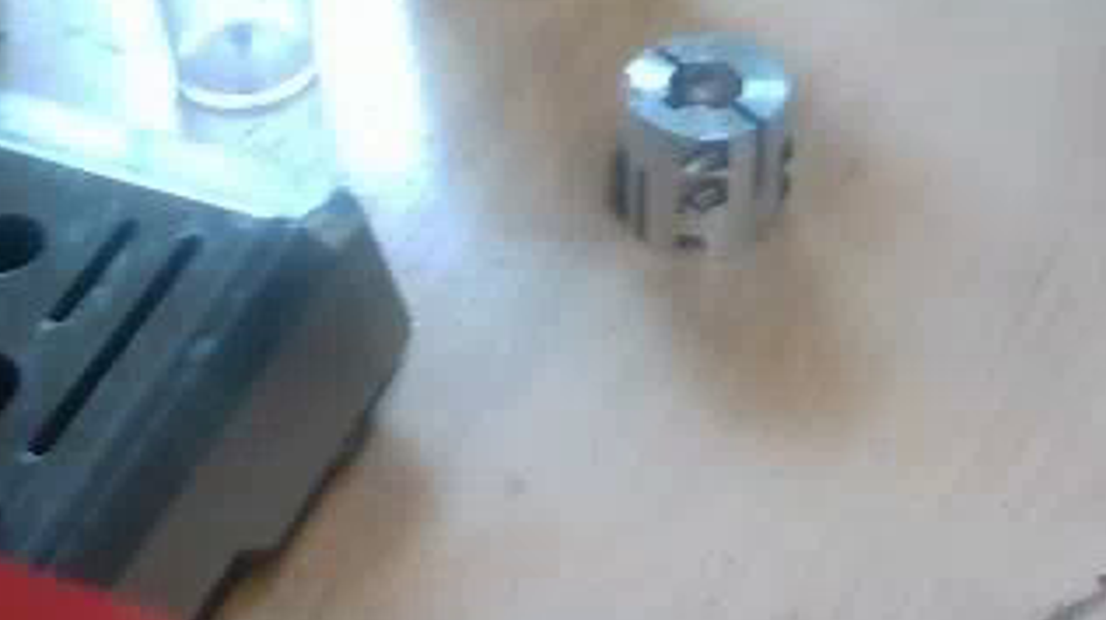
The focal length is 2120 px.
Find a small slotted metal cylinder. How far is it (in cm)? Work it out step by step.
Pixel: (701, 145)
Edges: (694, 250), (715, 38)
Apparent size = sqrt((715 - 694)**2 + (250 - 38)**2) = 213 px
True size ~ 5.2 cm
Depth = focal length * true size / apparent size = 2120 * 5.2 / 213 = 51.8 cm
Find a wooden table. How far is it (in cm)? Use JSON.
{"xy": [904, 565], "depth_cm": 45.9}
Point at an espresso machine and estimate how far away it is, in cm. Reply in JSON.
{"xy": [29, 355], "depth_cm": 43.5}
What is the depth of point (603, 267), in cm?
52.6
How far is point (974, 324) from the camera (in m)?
0.507
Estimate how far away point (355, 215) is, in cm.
47.0
